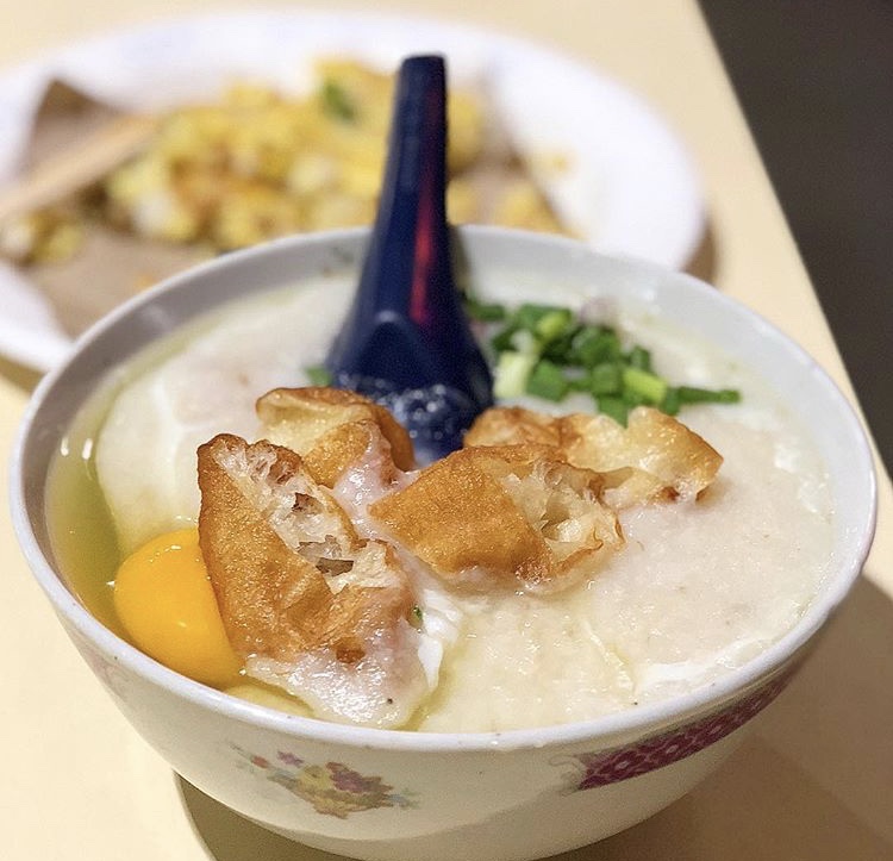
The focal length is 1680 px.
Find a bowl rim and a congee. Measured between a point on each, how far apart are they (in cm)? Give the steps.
Bowl rim: pixel (455, 738), depth ≈ 26.6 cm
Congee: pixel (455, 541), depth ≈ 30.2 cm
Difference in the image plane ≈ 2.9 cm
Depth difference = 30.2 - 26.6 = 3.6 cm
Straight-line distance = √(difference in the image plane² + depth difference²) = √(2.9² + 3.6²) = 4.6 cm
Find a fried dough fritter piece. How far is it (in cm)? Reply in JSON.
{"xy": [612, 449], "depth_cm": 33.6}
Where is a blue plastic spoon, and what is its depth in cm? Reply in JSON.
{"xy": [416, 285], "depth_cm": 38.5}
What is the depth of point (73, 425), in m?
0.348
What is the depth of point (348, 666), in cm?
28.9
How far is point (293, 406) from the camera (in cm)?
33.6
